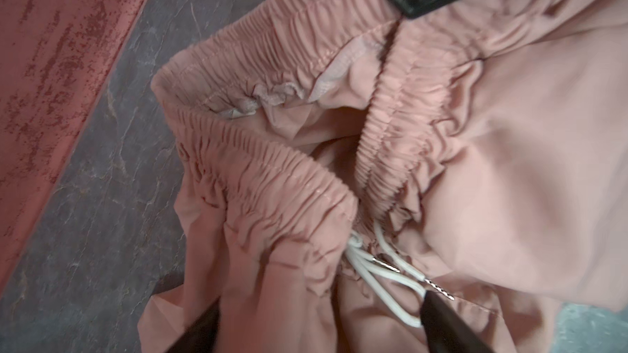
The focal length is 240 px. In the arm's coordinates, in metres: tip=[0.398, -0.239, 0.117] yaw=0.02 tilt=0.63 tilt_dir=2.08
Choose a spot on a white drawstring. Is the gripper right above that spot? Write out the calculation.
White drawstring: pixel (375, 271)
Spot straight below the gripper: (358, 260)
Offset right in the image ≈ 0.012 m
Offset up in the image ≈ -0.007 m
Image right, in the arm's axes = (cos(yaw), sin(yaw)) = (cos(0.02), sin(0.02)) = (1.000, 0.020)
Image up, in the arm's axes = (-sin(yaw), cos(yaw)) = (-0.020, 1.000)
Move = offset right * image right + offset up * image up = 0.012 * (1.000, 0.020) + (-0.007) * (-0.020, 1.000) = (0.012, -0.007) m
New position = tip + move = (0.398, -0.239) + (0.012, -0.007) = (0.410, -0.246) m
Distance to move = sqrt(0.012^2 + (-0.007)^2) = 0.014 m
Lined up (within 0.02 m)? 0.014 < 0.02, so yes
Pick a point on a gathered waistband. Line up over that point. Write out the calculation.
Gathered waistband: pixel (277, 177)
Spot straight below the gripper: (358, 260)
Offset right in the image ≈ -0.014 m
Offset up in the image ≈ 0.048 m
Image right, in the arm's axes = (cos(yaw), sin(yaw)) = (cos(0.02), sin(0.02)) = (1.000, 0.020)
Image up, in the arm's axes = (-sin(yaw), cos(yaw)) = (-0.020, 1.000)
Move = offset right * image right + offset up * image up = -0.014 * (1.000, 0.020) + 0.048 * (-0.020, 1.000) = (-0.015, 0.048) m
New position = tip + move = (0.398, -0.239) + (-0.015, 0.048) = (0.383, -0.191) m
Distance to move = sqrt((-0.015)^2 + 0.048^2) = 0.050 m
Lined up already (within 0.02 m)? 0.050 >= 0.02, so no
